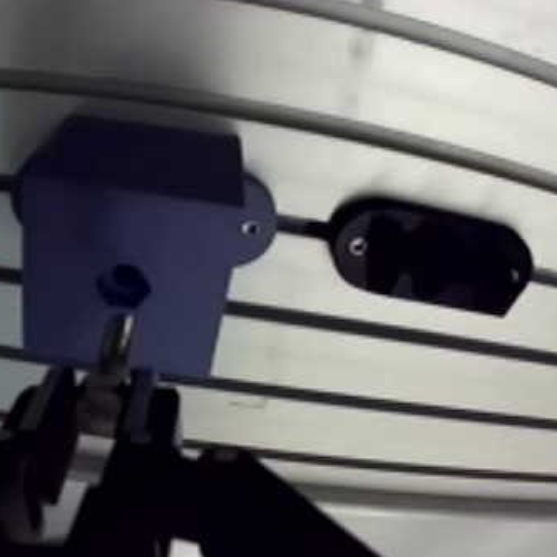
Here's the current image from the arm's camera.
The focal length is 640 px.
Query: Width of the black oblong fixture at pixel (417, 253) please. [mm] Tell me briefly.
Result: The width across the black oblong fixture at pixel (417, 253) works out to 43 millimetres.
